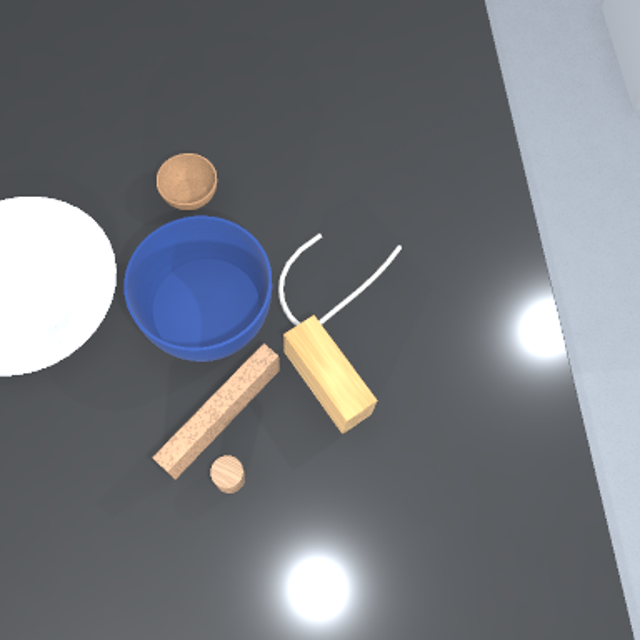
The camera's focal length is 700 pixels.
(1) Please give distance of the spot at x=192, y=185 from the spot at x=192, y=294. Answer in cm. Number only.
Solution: 16.9
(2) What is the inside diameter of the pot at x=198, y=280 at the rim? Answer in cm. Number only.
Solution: 17.3
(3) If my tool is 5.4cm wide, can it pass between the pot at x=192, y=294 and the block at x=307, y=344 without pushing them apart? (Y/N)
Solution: N
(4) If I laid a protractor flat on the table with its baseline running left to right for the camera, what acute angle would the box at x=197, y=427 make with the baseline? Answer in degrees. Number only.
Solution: 49
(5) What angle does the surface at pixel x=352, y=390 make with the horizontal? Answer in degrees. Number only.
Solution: 0
